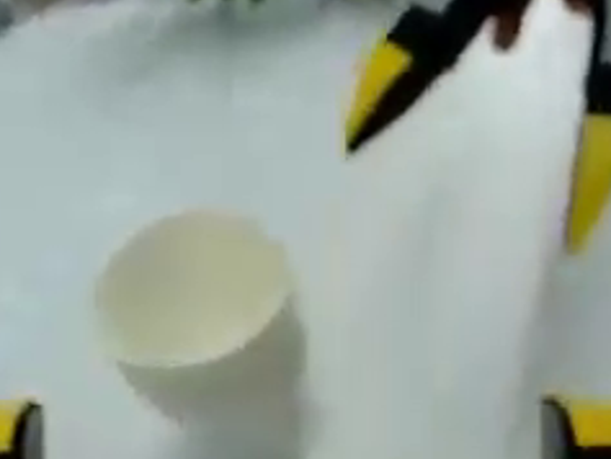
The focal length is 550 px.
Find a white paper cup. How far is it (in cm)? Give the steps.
Pixel: (197, 297)
Endpoints: (101, 335), (302, 335)
Size in pixels = 302 - 101 = 201 px
Actual size ≈ 6.9 cm
Depth = focal length · actual size / size in pixels = 550 · 6.9 / 201 = 18.9 cm
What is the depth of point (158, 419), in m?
0.269
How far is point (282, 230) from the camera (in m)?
0.376
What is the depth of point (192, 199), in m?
0.423
